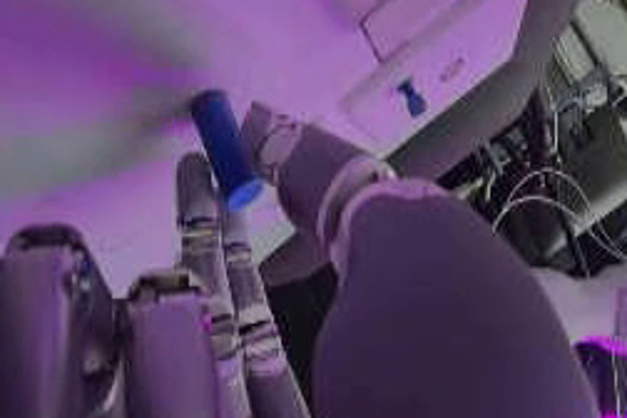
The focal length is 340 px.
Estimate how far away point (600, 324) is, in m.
0.40
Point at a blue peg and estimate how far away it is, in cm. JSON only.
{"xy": [225, 150], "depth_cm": 11.6}
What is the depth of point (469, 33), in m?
0.21
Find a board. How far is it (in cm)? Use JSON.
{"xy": [58, 13], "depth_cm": 6.8}
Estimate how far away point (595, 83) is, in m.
1.16
